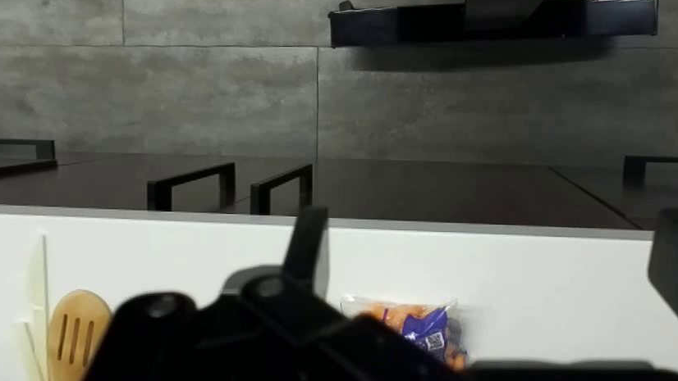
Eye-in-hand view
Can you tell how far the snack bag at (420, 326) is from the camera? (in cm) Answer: Around 45.0cm.
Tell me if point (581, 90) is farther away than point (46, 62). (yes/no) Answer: No.
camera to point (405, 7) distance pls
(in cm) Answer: Around 122.3cm.
